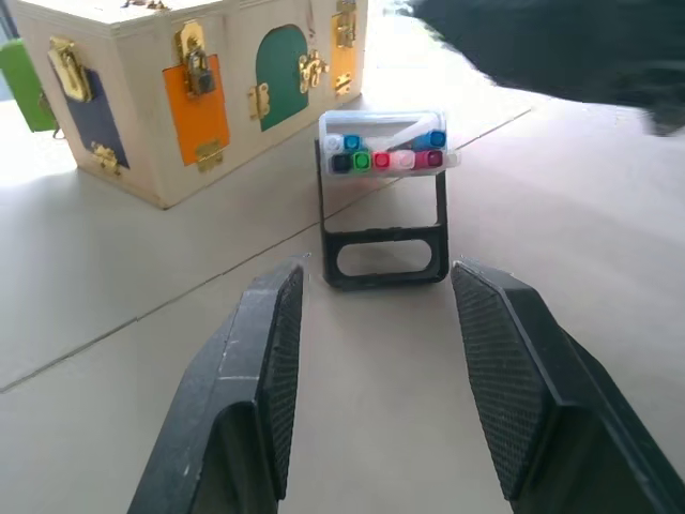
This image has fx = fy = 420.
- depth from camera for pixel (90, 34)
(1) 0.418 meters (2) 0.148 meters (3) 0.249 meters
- (3) 0.249 meters
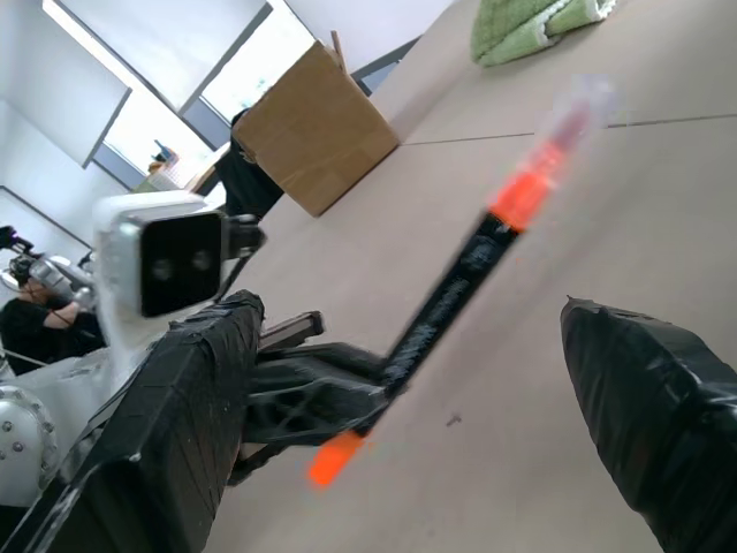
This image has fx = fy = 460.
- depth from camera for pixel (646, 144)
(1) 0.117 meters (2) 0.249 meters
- (2) 0.249 meters
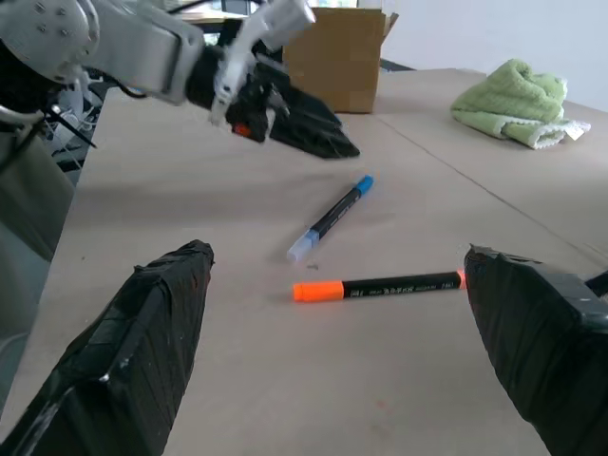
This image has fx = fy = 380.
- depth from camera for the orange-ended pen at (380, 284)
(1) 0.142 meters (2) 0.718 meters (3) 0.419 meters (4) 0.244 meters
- (4) 0.244 meters
